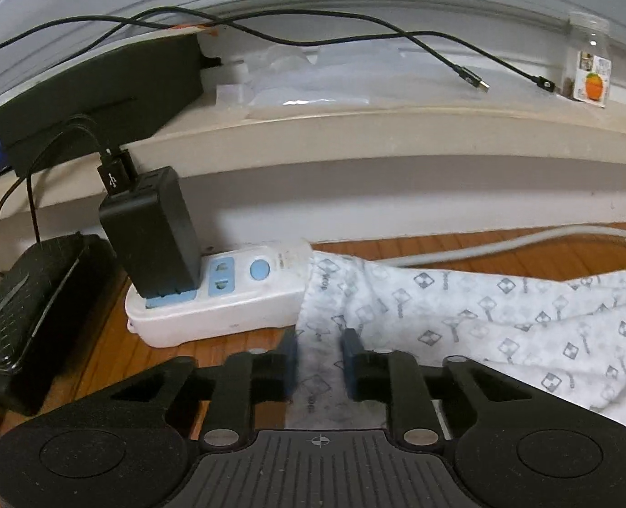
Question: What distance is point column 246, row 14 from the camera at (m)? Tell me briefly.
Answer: About 0.206 m from the camera.

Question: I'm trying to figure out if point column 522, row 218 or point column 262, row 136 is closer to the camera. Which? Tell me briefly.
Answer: Point column 262, row 136 is closest.

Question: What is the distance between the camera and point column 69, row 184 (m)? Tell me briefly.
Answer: Looks like 0.182 m.

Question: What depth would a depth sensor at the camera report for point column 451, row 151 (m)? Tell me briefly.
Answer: Its depth is about 0.178 m.

